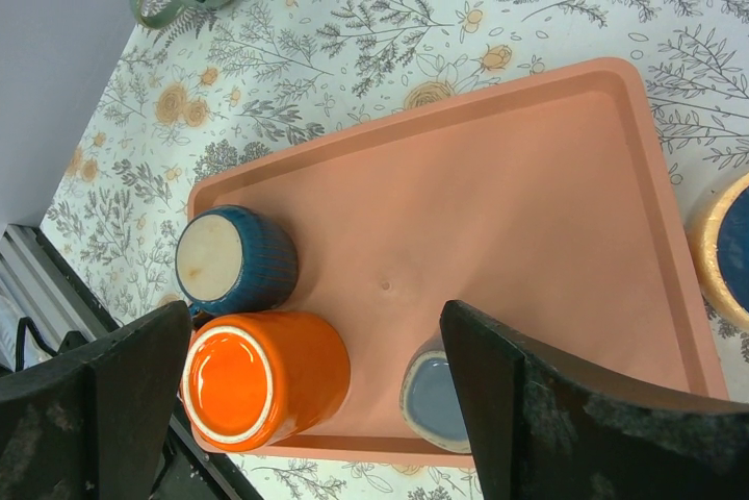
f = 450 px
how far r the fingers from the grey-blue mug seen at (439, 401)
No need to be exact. 95 mm
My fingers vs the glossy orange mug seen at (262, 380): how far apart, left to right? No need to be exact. 31 mm left
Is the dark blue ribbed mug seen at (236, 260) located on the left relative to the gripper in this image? Yes
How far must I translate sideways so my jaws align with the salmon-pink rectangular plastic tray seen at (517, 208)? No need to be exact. 128 mm right
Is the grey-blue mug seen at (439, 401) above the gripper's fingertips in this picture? No
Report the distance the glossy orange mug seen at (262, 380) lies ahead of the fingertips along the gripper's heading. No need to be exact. 30 mm
